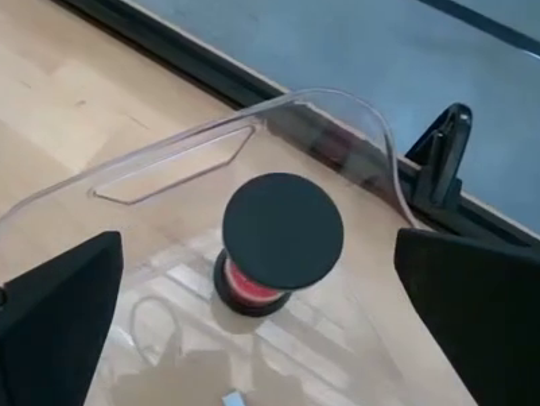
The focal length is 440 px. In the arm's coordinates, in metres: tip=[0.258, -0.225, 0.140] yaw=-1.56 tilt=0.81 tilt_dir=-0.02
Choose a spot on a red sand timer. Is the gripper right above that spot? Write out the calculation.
Red sand timer: at (274, 248)
Going straight down, the gripper lands at: (233, 329)
Gap right in the image: about 0.010 m
Gap up in the image: about 0.017 m
Image right, in the arm's axes = (cos(yaw), sin(yaw)) = (cos(-1.56), sin(-1.56)) = (0.011, -1.000)
Image up, in the arm's axes = (-sin(yaw), cos(yaw)) = (1.000, 0.011)
Move = gap right * image right + gap up * image up = 0.010 * (0.011, -1.000) + 0.017 * (1.000, 0.011) = (0.017, -0.010) m
New position = tip + move = (0.258, -0.225) + (0.017, -0.010) = (0.275, -0.235) m
Distance to move = sqrt(0.017^2 + (-0.010)^2) = 0.01972 m
Lined up (within 0.02 m)? 0.01972 < 0.02, so yes
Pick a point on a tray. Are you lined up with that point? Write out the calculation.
Tray: at (63, 205)
Going straight down, the gripper lands at: (233, 329)
Gap right in the image: about -0.105 m
Gap up in the image: about 0.072 m
Image right, in the arm's axes = (cos(yaw), sin(yaw)) = (cos(-1.56), sin(-1.56)) = (0.011, -1.000)
Image up, in the arm's axes = (-sin(yaw), cos(yaw)) = (1.000, 0.011)
Move = gap right * image right + gap up * image up = -0.105 * (0.011, -1.000) + 0.072 * (1.000, 0.011) = (0.071, 0.106) m
New position = tip + move = (0.258, -0.225) + (0.071, 0.106) = (0.329, -0.119) m
Distance to move = sqrt(0.071^2 + 0.106^2) = 0.128 m
Lined up (within 0.02 m)? 0.128 >= 0.02, so no
